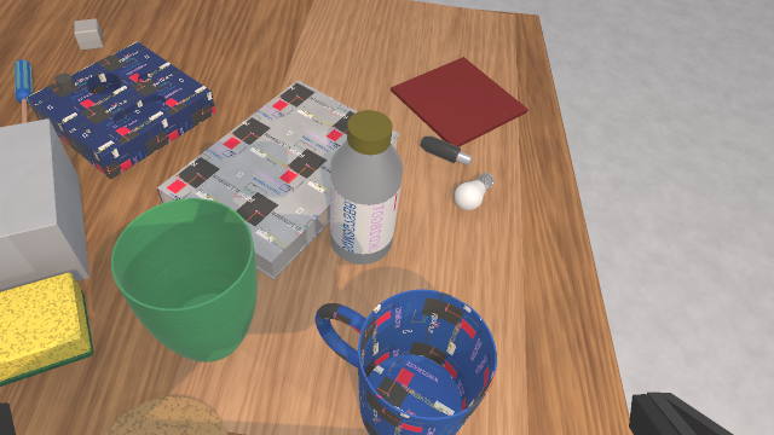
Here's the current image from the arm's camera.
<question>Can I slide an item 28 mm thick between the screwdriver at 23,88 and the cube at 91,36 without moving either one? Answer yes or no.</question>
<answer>yes</answer>
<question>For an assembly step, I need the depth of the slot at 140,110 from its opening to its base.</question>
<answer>6 mm</answer>
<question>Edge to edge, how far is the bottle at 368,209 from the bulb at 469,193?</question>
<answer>63 mm</answer>
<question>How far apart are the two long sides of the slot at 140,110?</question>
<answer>22 mm</answer>
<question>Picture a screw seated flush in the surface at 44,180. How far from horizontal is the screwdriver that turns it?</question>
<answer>90 degrees</answer>
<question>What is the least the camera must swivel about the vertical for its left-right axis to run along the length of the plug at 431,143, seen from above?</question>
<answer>27 degrees</answer>
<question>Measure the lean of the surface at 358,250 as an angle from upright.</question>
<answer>1 degree</answer>
